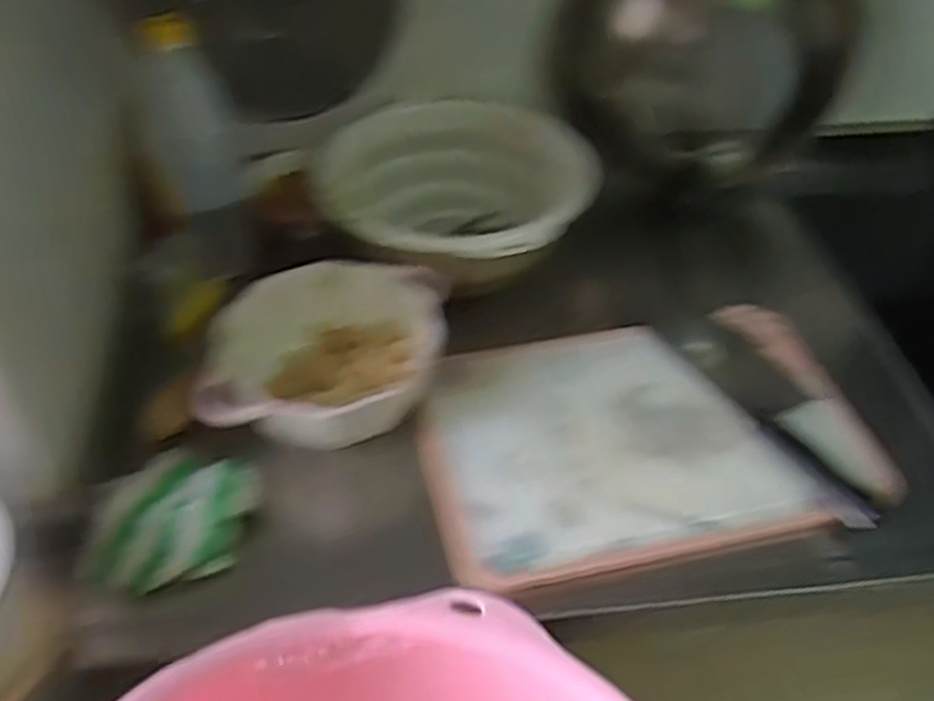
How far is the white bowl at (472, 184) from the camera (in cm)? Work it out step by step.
Endpoints: (309, 182), (602, 182)
True size: about 30.3 cm
Apparent size = 602 - 309 = 293 px
Focal length: about 870 px
Distance = focal length * true size / apparent size = 870 * 30.3 / 293 = 90.0 cm
